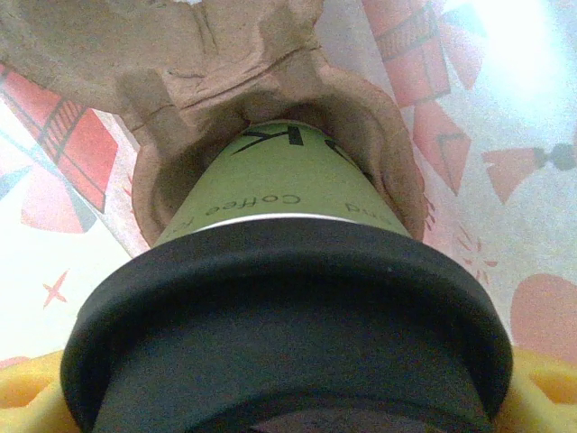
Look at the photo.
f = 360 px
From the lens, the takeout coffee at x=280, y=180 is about 7.5 centimeters away.
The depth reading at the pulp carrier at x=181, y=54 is 11.3 centimeters.
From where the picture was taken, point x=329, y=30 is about 13.9 centimeters away.
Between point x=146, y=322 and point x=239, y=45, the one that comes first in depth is point x=146, y=322.
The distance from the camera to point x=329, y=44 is 14.2 centimeters.
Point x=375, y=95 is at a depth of 11.4 centimeters.
